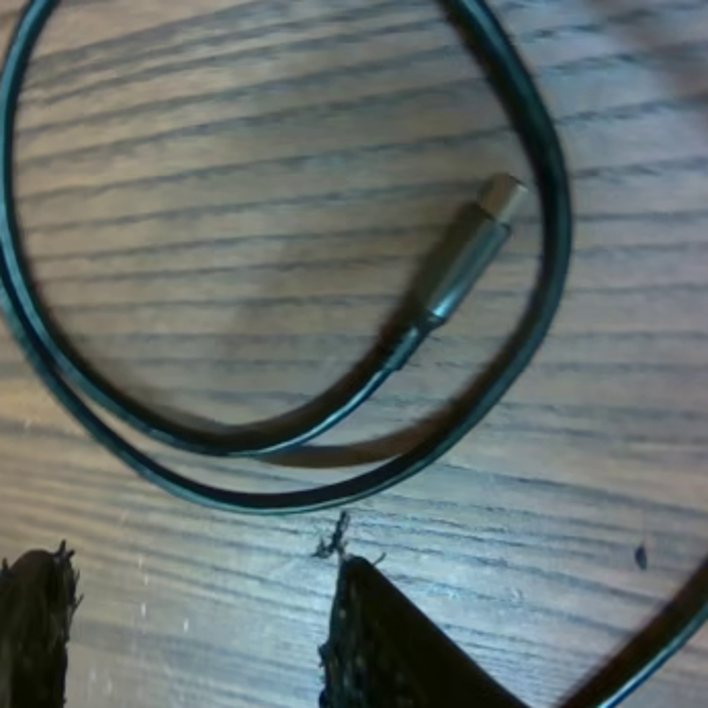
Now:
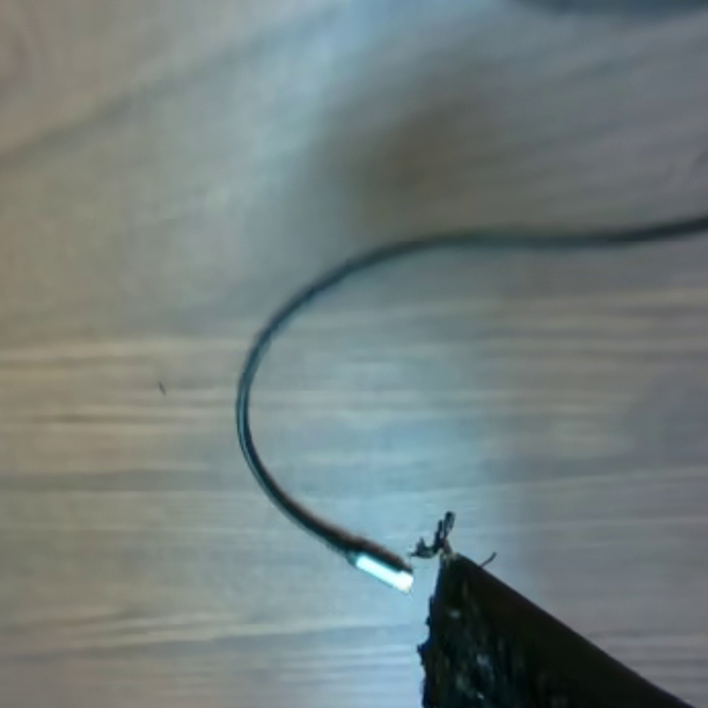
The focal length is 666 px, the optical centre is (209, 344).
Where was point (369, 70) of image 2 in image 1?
out of view
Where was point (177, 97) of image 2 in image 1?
out of view
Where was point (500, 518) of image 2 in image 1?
out of view
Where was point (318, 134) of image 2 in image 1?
out of view
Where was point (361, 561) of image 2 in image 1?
out of view
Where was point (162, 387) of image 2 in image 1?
[652, 569]
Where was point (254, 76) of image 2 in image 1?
out of view
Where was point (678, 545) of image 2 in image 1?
out of view
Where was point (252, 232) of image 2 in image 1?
out of view
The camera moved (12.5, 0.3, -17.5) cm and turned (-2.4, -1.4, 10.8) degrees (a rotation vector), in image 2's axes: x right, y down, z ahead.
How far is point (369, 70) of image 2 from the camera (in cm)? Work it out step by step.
In image 1: out of view, so can't triangulate
Depth ~ 23.7 cm
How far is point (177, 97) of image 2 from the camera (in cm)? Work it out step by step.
In image 1: out of view, so can't triangulate
Depth ~ 25.9 cm
